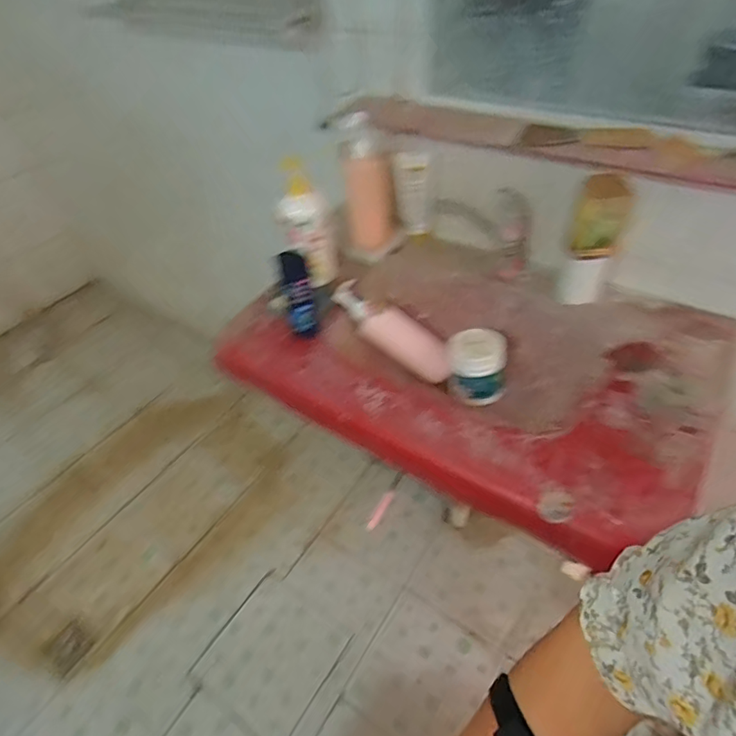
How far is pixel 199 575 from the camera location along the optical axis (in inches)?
54.40

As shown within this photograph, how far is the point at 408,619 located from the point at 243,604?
1.481ft

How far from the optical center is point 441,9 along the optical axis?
0.81 meters

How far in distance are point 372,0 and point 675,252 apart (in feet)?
2.25

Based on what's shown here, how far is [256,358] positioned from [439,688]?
0.93 metres

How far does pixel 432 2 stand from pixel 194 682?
1536mm

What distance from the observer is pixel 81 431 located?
6.630ft

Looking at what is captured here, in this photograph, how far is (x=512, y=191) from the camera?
0.83 m

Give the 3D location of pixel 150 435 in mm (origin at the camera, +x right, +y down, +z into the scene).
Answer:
(-753, 233, 1671)

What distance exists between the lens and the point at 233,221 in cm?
144.9

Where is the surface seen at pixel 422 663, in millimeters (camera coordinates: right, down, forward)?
(137, 737, 1205)

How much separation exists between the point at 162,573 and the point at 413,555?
0.72 m

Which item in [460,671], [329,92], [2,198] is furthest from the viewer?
[2,198]

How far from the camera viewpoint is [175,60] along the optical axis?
111.3 cm

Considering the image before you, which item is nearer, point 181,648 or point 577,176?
point 577,176

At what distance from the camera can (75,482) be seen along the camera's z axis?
1529mm

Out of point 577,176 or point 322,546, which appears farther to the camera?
point 322,546

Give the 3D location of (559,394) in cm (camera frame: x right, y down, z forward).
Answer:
(33.0, 4.6, 83.0)

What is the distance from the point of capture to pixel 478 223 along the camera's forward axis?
93.4cm

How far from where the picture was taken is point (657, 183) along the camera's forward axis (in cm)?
68.1

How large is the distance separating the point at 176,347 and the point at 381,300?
134.1 centimetres

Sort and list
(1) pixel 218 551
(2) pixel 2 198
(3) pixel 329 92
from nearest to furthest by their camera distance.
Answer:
(3) pixel 329 92 < (1) pixel 218 551 < (2) pixel 2 198

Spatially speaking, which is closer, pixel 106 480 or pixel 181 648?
pixel 181 648
